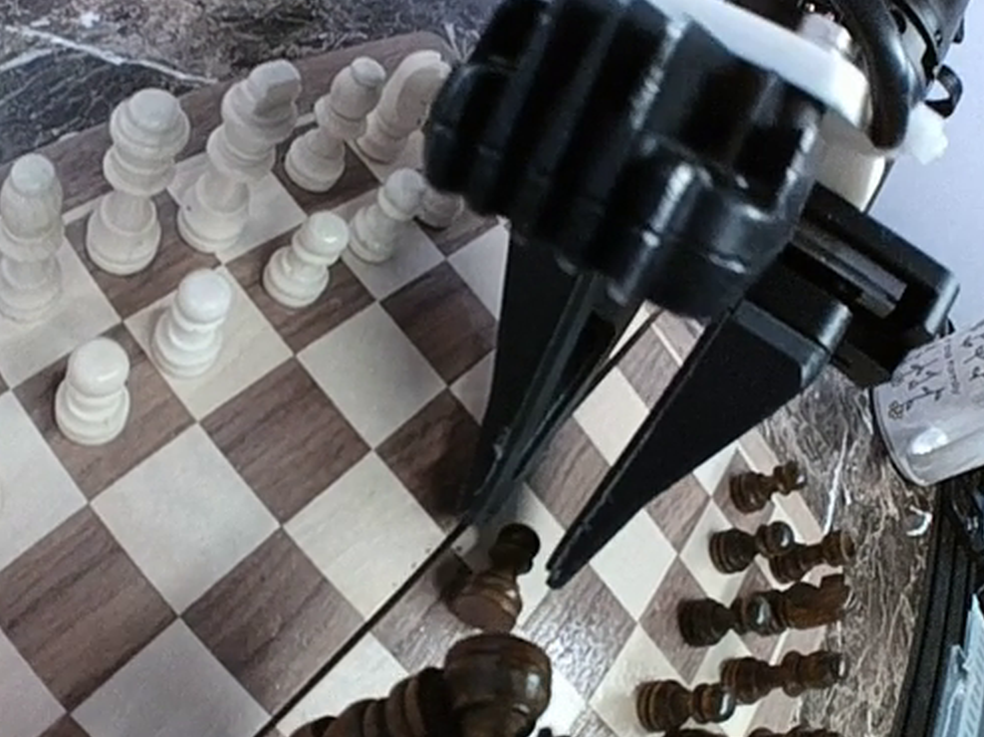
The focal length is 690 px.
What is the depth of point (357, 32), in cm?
26.0
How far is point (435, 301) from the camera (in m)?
0.192
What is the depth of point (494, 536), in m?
0.171
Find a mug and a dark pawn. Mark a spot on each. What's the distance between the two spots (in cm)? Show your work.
Mug: at (973, 397), depth ≈ 33.2 cm
Dark pawn: at (491, 602), depth ≈ 15.2 cm
Offset across the image ≈ 29.8 cm
Depth offset = 33.2 - 15.2 = 18.0 cm
Straight-line distance = sqrt(offset across the image^2 + depth offset^2) = sqrt(29.8^2 + 18.0^2) = 34.8 cm
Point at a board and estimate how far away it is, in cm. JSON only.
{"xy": [92, 672], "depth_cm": 11.1}
